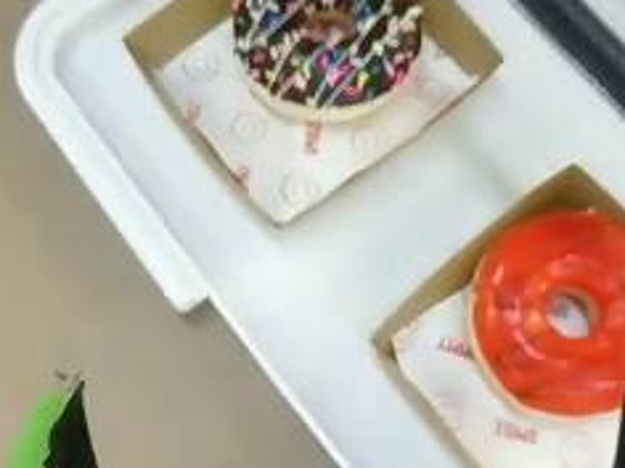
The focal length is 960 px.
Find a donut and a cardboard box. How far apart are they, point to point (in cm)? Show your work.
Donut: at (329, 14), depth: about 46.0 cm
Cardboard box: at (573, 191), depth: about 43.6 cm
Offset across the image: about 14.1 cm
Depth offset = 46.0 - 43.6 = 2.4 cm
Distance = sqrt(offset across the image^2 + depth offset^2) = sqrt(14.1^2 + 2.4^2) = 14.3 cm
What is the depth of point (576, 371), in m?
0.396
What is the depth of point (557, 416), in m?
0.416
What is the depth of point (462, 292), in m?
0.432
